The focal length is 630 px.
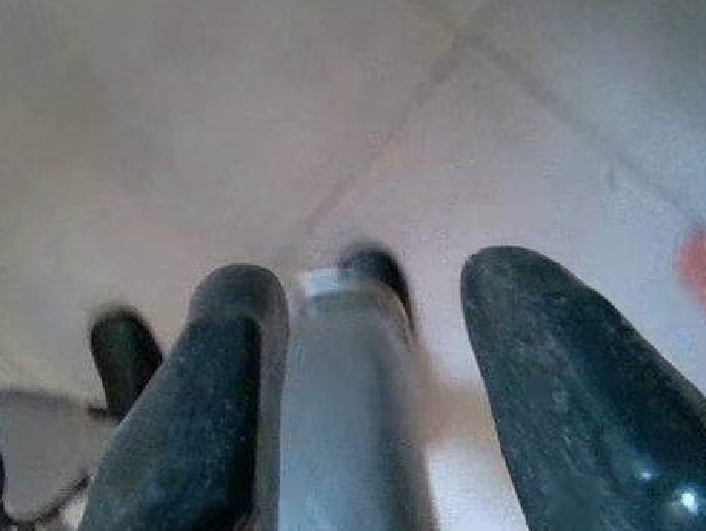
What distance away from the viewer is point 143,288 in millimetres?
637

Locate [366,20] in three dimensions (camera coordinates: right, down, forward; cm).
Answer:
(1.3, -23.4, 58.6)

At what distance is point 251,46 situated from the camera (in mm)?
599

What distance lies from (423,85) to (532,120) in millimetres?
106

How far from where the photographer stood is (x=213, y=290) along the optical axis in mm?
84

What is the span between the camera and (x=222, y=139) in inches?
24.04

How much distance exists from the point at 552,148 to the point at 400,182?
14.3 cm

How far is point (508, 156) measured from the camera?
1.937 feet

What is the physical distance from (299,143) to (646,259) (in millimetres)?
343

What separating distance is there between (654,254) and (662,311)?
0.175ft

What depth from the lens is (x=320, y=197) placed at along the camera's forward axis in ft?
2.00

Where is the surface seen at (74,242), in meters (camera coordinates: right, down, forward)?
(-0.297, -0.025, 0.639)

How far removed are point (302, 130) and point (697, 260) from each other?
38.5cm

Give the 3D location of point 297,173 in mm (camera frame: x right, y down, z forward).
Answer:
(-55, -92, 608)

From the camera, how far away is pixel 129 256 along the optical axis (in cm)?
63.5

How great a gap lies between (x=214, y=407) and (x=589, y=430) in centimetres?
3.8

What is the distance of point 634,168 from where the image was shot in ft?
1.91

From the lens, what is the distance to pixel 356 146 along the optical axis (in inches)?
23.62
